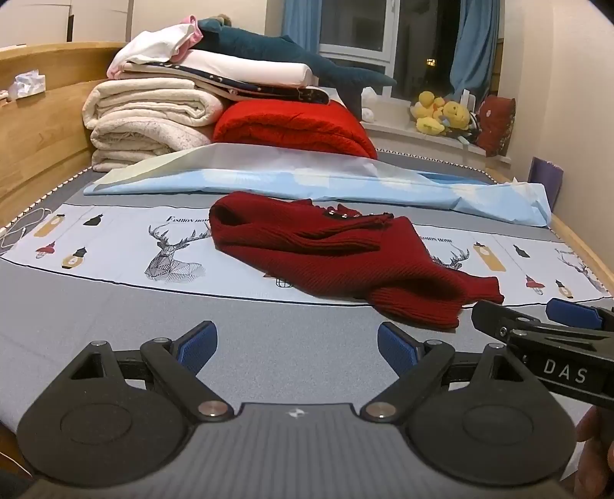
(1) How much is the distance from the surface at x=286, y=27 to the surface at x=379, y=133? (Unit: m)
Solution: Around 1.069m.
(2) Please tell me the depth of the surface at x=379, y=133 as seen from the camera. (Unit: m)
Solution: Around 1.331m.
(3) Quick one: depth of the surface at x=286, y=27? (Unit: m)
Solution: Around 1.493m.
